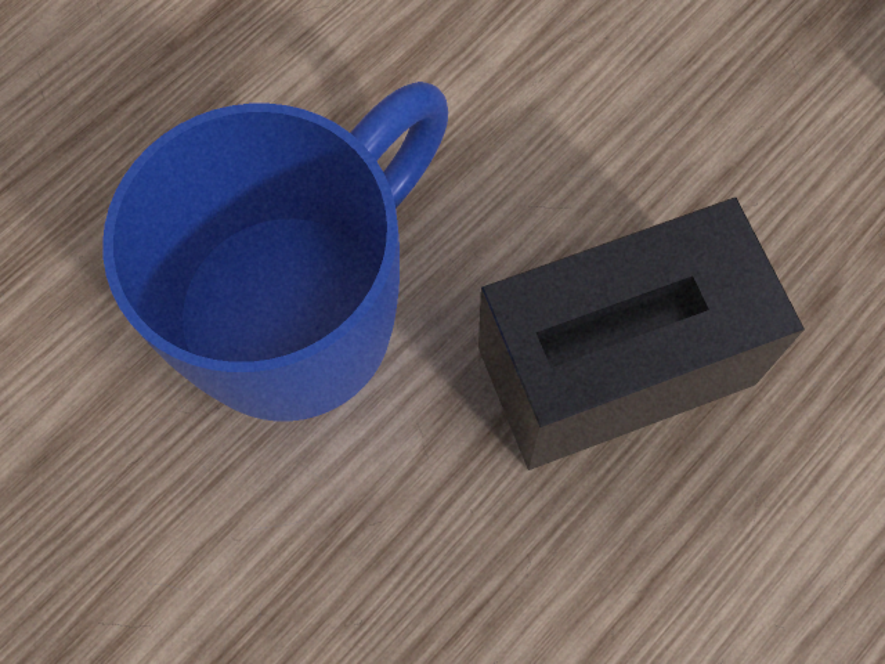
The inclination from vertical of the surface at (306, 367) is 0°.
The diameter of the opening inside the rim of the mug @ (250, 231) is 7 cm.
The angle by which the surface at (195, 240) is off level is 83°.
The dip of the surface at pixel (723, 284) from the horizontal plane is 0°.
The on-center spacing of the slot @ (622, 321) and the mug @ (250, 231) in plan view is 9 cm.
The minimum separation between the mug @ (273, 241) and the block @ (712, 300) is 2 cm.
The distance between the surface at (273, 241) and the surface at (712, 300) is 13 cm.
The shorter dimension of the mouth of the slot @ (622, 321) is 1 cm.
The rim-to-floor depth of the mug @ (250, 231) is 5 cm.
